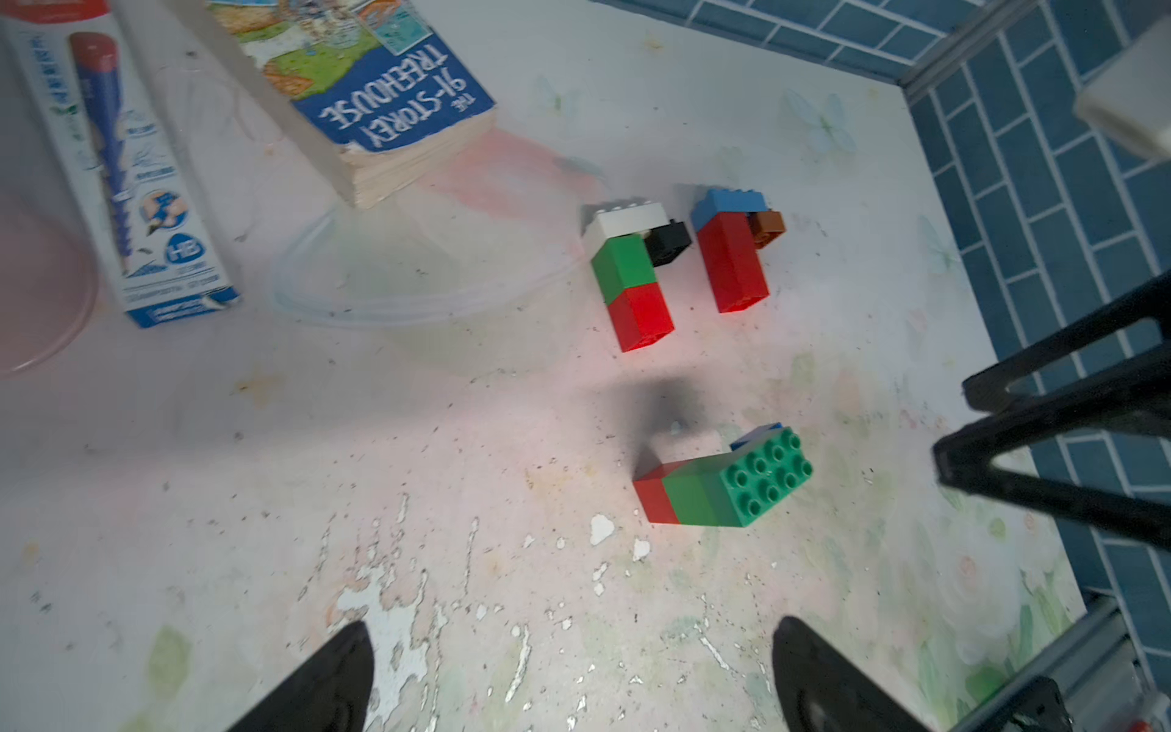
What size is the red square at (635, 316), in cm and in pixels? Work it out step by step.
True size ≈ 4.3 cm
Endpoints: (613, 324), (667, 307)
Size in the image = sqrt((667 - 613)^2 + (324 - 307)^2) = 57 px
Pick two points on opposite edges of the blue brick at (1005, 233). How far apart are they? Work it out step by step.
True size ≈ 11.6 cm
Endpoints: (990, 193), (1020, 273)
Size in the image = sqrt((1020 - 990)^2 + (273 - 193)^2) = 85 px
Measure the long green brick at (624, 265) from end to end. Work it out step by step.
True size ≈ 4.4 cm
Endpoints: (595, 276), (649, 257)
Size in the image = sqrt((649 - 595)^2 + (276 - 257)^2) = 57 px
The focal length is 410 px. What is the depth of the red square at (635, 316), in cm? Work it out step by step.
Distance from the camera = focal length * true size / size in the image = 410 * 4.3 / 57 = 30.9 cm
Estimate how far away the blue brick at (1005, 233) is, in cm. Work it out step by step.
Distance from the camera = focal length * true size / size in the image = 410 * 11.6 / 85 = 56.0 cm
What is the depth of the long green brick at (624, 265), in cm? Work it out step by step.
Distance from the camera = focal length * true size / size in the image = 410 * 4.4 / 57 = 31.6 cm
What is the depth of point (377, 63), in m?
0.27
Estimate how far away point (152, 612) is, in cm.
20.1
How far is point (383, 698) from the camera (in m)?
0.23
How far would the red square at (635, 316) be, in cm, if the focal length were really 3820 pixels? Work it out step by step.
Distance from the camera = focal length * true size / size in the image = 3820 * 4.3 / 57 = 288.2 cm
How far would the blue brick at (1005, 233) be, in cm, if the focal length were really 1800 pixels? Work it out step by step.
Distance from the camera = focal length * true size / size in the image = 1800 * 11.6 / 85 = 245.6 cm
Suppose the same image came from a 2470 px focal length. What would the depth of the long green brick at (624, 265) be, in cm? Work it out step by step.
Distance from the camera = focal length * true size / size in the image = 2470 * 4.4 / 57 = 190.7 cm
